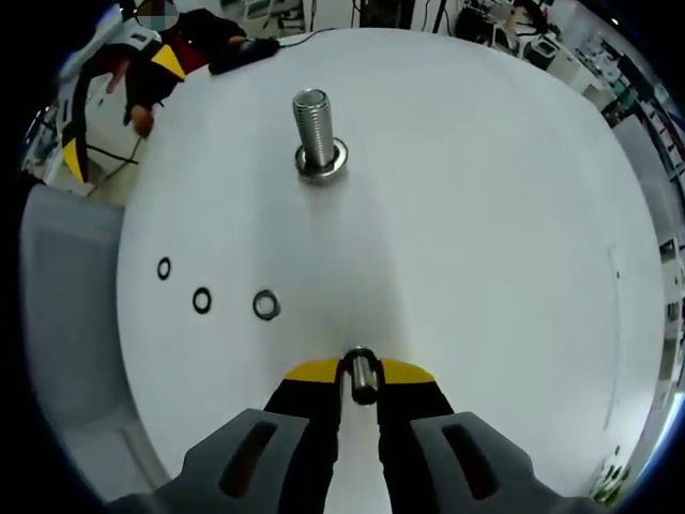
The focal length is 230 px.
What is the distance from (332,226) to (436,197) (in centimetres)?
7.7

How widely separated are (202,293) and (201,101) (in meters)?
0.251

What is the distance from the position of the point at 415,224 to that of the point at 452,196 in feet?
0.129

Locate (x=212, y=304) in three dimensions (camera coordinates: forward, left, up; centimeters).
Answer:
(13.4, 9.6, -2.9)

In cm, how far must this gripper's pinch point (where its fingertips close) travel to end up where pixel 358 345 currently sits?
1.3

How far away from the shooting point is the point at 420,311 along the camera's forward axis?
13.3cm

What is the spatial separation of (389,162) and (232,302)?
0.149 meters

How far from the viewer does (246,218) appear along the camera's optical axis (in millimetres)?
148

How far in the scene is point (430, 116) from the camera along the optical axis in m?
0.171

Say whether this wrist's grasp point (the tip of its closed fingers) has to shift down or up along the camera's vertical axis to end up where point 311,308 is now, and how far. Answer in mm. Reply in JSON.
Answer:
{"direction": "up", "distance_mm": 34}

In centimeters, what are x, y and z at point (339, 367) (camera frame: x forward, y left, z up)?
(9.5, 0.5, -4.8)

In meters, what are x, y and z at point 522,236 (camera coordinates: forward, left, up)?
(0.144, -0.139, 0.021)

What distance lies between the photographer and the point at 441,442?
0.144ft

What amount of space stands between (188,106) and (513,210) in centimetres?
38.7

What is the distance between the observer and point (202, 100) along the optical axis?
7.40 inches

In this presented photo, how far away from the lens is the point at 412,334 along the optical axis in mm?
130

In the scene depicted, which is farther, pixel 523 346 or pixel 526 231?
pixel 526 231

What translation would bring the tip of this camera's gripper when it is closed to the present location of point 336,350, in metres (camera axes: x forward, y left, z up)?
(0.003, 0.012, 0.009)

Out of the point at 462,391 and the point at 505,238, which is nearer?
the point at 462,391

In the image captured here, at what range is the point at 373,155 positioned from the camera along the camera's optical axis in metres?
0.159

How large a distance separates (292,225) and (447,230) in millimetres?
105

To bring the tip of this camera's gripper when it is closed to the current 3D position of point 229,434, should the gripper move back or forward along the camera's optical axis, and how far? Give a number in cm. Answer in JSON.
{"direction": "back", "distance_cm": 8.2}

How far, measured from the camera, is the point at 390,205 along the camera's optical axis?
0.149m

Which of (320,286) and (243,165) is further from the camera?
(243,165)

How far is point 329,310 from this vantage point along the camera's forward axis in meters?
0.134
